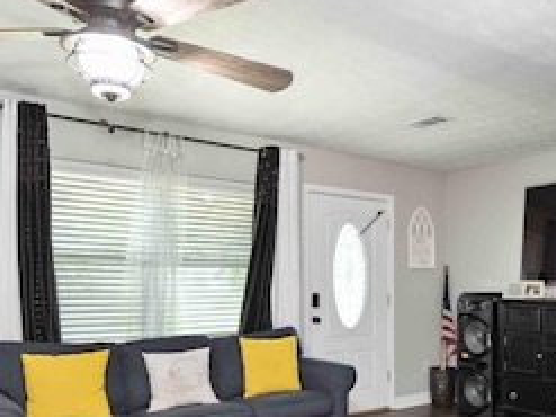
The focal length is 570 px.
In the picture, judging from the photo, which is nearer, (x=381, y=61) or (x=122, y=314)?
(x=381, y=61)

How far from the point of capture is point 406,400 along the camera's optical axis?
546cm

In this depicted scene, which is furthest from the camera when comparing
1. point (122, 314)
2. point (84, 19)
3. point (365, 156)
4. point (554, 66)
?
point (365, 156)

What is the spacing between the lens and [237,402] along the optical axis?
12.4ft

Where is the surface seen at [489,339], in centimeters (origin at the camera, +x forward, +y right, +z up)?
(472, 188, -115)

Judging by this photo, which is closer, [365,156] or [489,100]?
[489,100]

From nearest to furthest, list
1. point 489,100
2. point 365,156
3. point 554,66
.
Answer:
point 554,66 < point 489,100 < point 365,156

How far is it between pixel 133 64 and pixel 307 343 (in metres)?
3.34

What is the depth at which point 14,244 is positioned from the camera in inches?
158

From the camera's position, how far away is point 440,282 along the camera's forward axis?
5.90 metres

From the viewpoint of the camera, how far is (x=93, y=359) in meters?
3.66

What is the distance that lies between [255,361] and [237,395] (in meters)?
0.26

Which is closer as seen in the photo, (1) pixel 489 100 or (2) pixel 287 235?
(1) pixel 489 100

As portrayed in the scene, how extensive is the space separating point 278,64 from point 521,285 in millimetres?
3193

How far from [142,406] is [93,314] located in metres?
0.80

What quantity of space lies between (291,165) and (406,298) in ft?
5.94

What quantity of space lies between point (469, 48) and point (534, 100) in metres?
0.98

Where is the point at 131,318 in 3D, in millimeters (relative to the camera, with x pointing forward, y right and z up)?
(4367, -1004, -823)

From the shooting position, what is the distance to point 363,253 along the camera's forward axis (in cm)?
548

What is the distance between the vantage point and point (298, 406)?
3740mm

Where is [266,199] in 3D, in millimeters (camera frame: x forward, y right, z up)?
(4852, -44, 48)

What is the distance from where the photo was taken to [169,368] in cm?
386

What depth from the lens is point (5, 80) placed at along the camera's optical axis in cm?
399
